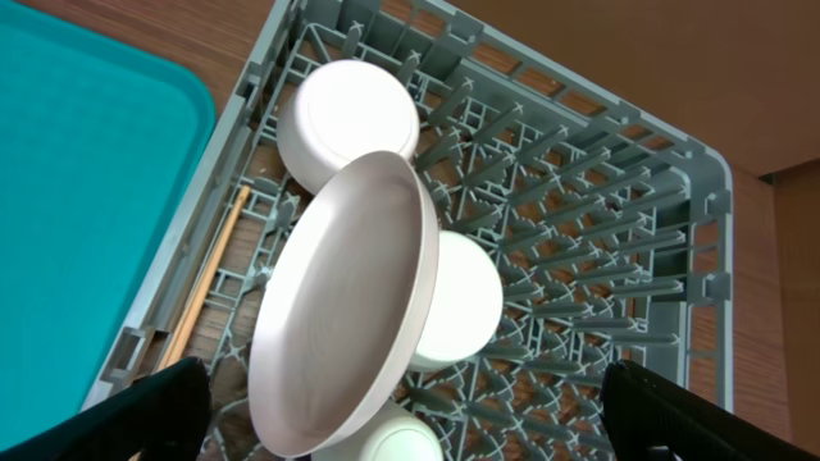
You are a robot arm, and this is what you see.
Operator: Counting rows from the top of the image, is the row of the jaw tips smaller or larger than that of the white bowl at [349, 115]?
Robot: larger
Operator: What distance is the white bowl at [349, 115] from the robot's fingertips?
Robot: roughly 25.1 cm
